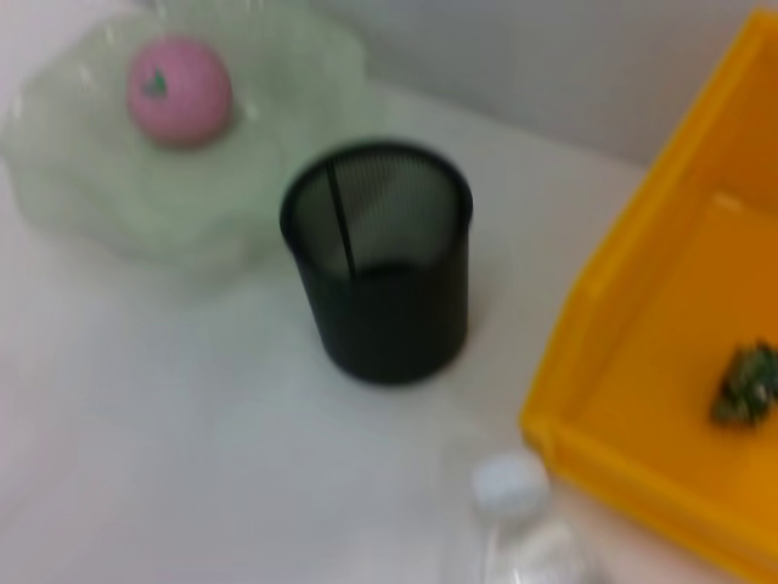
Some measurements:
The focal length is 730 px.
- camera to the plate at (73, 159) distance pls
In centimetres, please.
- Close to 42 cm.
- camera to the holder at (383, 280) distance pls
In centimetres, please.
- Close to 30 cm.
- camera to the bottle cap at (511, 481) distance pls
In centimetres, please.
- Close to 34 cm.
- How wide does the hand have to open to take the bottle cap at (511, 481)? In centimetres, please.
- 4 cm
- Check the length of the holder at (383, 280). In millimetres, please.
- Best guess, 119 mm.
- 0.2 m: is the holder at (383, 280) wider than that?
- No
